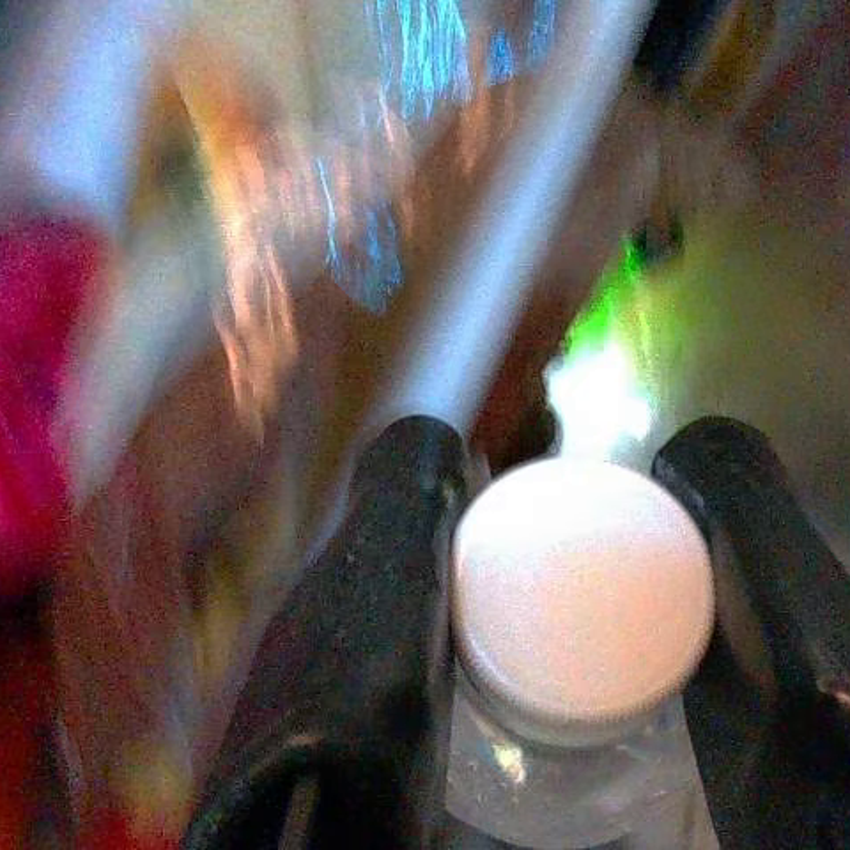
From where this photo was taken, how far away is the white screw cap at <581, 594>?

approximately 7.3 centimeters

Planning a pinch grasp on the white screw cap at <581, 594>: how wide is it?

approximately 2.6 centimeters

